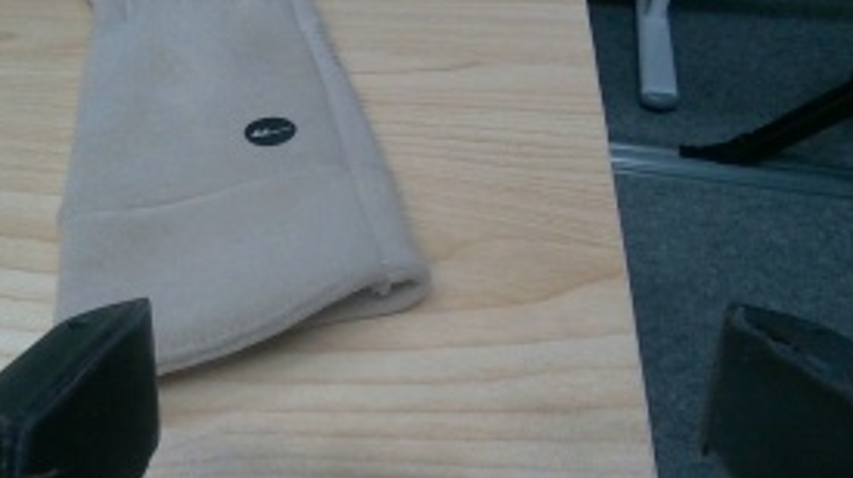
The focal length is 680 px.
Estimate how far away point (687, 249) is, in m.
1.123
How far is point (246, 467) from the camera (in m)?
0.134
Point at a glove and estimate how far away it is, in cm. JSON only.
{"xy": [234, 212], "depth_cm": 17.2}
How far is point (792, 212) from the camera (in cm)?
118.7
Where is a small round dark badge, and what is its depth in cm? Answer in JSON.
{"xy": [268, 131], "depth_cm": 19.3}
